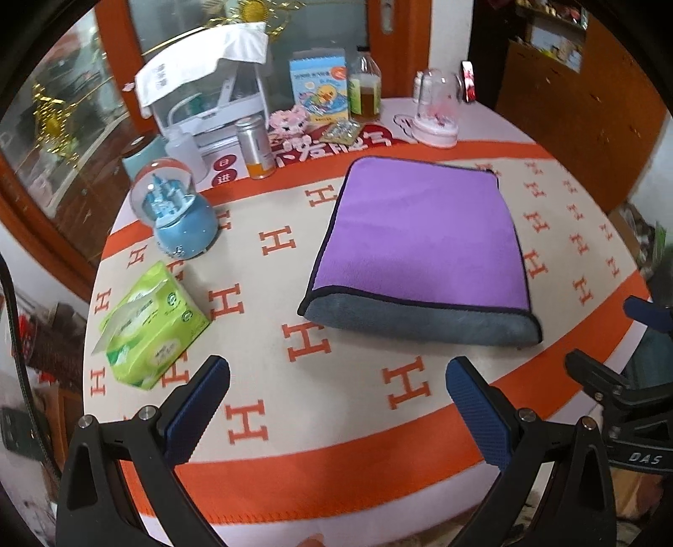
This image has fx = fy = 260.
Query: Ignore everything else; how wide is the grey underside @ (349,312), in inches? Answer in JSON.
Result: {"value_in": 1.5}
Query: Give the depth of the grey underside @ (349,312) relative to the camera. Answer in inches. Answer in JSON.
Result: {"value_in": 10.8}
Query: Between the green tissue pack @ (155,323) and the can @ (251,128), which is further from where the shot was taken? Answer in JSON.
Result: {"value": "can"}
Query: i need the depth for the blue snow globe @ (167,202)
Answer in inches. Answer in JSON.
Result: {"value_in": 11.1}
